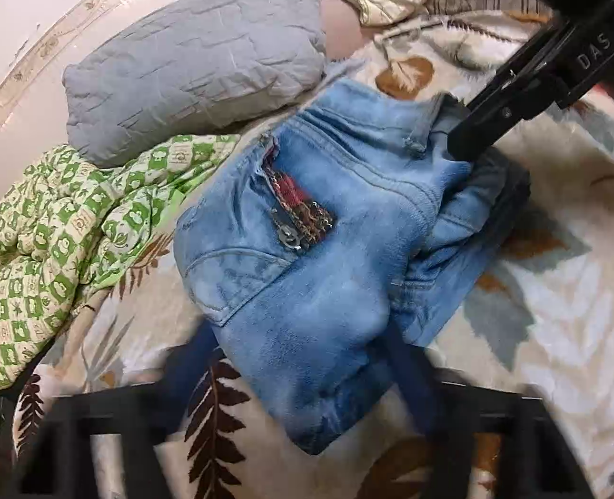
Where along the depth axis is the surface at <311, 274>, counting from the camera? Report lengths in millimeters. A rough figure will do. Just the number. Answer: 136
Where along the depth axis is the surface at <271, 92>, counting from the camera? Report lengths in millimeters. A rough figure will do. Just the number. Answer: 422
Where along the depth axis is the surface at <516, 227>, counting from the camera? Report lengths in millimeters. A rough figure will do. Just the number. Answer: 152
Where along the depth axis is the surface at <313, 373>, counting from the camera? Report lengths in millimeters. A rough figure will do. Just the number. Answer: 121
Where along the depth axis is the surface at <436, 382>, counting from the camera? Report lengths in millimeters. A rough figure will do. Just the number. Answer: 76
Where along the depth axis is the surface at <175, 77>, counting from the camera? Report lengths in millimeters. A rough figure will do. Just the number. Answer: 389
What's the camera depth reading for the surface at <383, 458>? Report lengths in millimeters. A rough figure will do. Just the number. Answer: 111
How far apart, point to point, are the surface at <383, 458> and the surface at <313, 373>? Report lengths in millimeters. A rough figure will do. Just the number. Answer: 58
